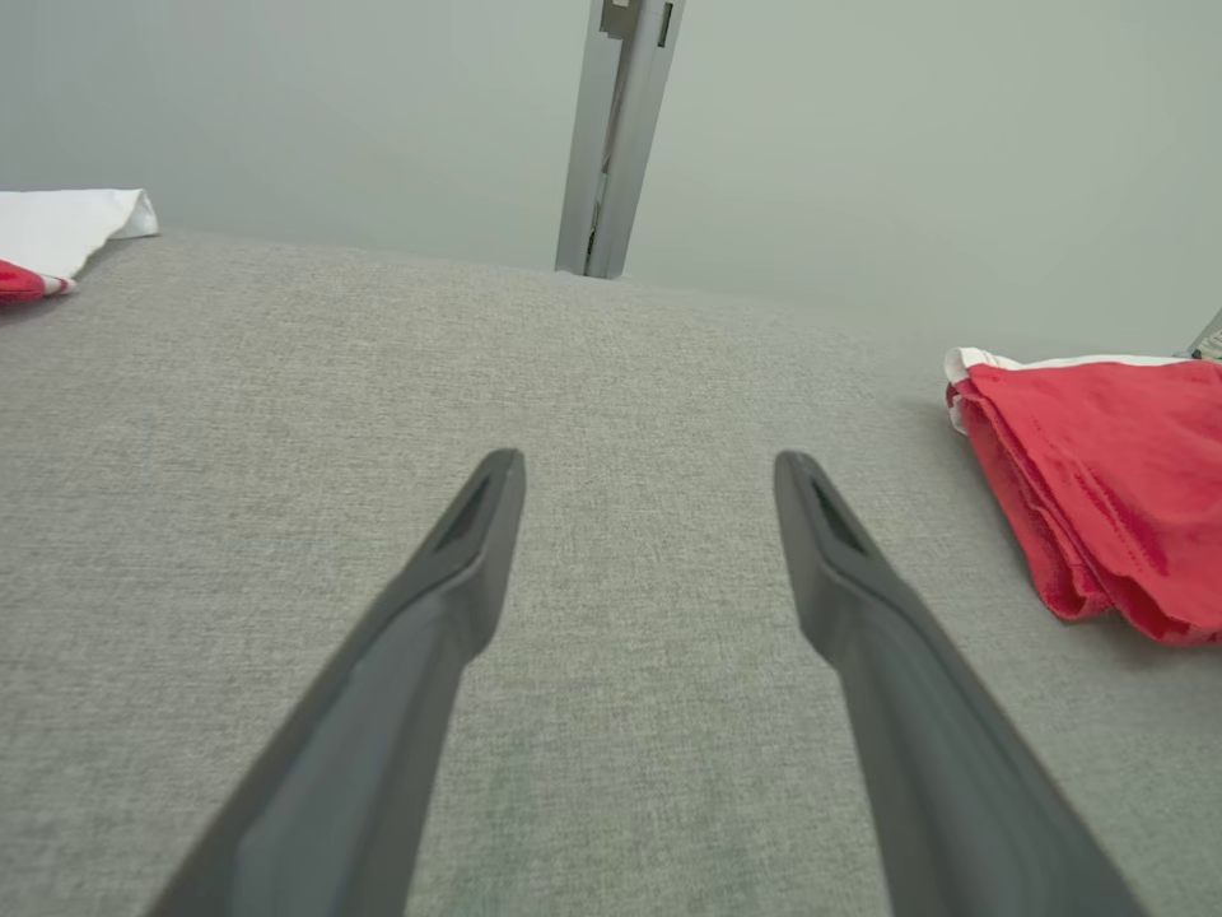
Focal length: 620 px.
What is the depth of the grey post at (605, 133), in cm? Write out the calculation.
Physical span ≈ 7.7 cm
Opposite edges: (573, 129), (651, 141)
Span in the image = √((651 - 573)² + (141 - 129)²) = 79 px
Distance = focal length × physical span / span in the image = 620 × 7.7 / 79 = 60.4 cm
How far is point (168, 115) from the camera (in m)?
0.508
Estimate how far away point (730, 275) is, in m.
0.721
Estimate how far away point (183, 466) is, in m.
0.189
